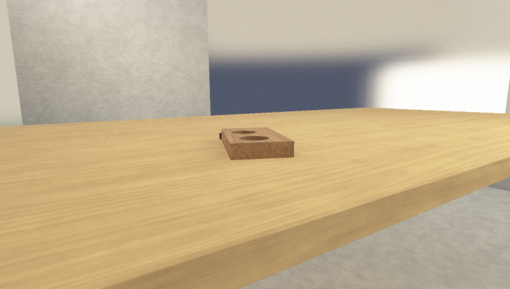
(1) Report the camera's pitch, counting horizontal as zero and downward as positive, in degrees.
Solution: 10
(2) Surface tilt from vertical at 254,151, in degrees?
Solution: 0
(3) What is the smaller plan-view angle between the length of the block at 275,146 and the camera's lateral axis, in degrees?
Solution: 80
